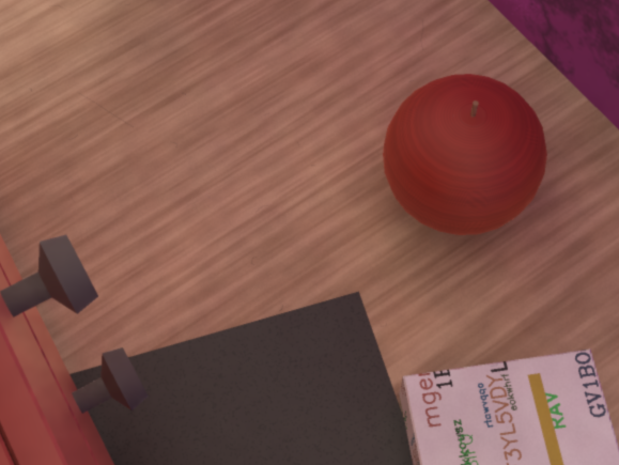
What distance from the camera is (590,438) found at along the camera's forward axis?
47.6 cm

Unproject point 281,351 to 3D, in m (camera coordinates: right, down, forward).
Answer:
(-0.014, 0.059, 0.525)

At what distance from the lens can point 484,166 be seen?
493mm

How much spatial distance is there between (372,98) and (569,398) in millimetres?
201

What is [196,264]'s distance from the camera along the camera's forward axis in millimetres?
548

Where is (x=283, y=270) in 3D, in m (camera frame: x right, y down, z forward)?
(-0.013, 0.020, 0.546)

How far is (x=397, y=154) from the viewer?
0.512 meters

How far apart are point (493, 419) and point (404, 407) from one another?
0.141ft

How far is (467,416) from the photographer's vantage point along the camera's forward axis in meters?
0.481

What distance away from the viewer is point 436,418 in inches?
18.92

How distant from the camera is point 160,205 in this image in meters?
0.563

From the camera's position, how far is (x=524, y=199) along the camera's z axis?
0.511 m

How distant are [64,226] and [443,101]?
0.209m

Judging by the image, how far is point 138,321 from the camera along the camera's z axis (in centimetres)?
53.5

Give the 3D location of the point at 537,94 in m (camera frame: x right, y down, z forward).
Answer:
(0.126, -0.076, 0.591)

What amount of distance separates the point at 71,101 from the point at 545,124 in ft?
0.866
